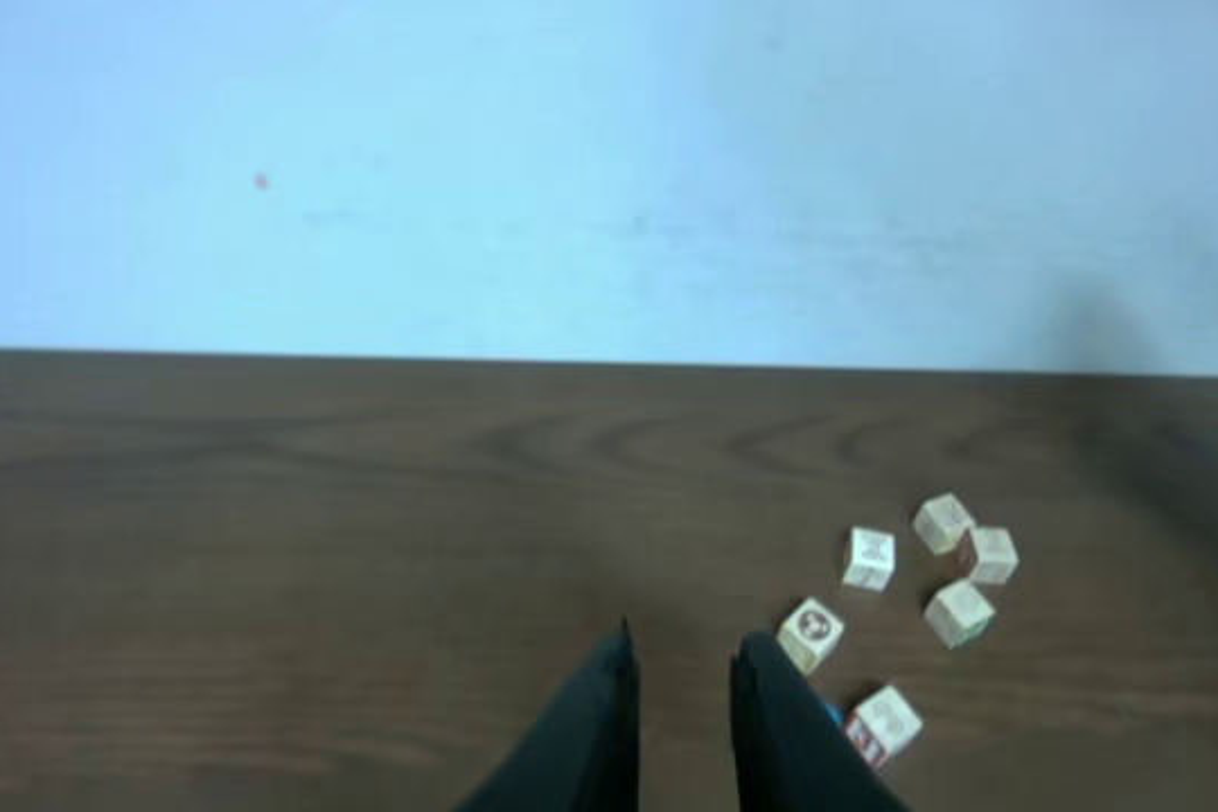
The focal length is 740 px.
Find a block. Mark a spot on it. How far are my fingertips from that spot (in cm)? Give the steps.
Where the fingertips would meet: at (680, 666), depth ≈ 9.5 cm
Block: at (959, 610), depth ≈ 49.4 cm
Ahead = object depth − fingertip depth = 49.4 − 9.5 = 39.9 cm
Right of the fingertips ≈ 18.5 cm
Down from the fingertips ≈ 10.3 cm
Distance = √(ahead² + right² + down²) = √(39.9² + 18.5² + 10.3²) = 45.2 cm
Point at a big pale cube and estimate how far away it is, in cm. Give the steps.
Pixel: (869, 544)
Opposite edges: (867, 587), (873, 531)
Apparent size = √((873 − 867)² + (587 − 531)²) = 56 px
Real size ≈ 4.0 cm
Distance from the camera = focal length × real size / apparent size = 740 × 4.0 / 56 = 52.9 cm
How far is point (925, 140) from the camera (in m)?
0.547
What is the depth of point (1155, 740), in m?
0.474
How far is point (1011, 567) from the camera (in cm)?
53.1
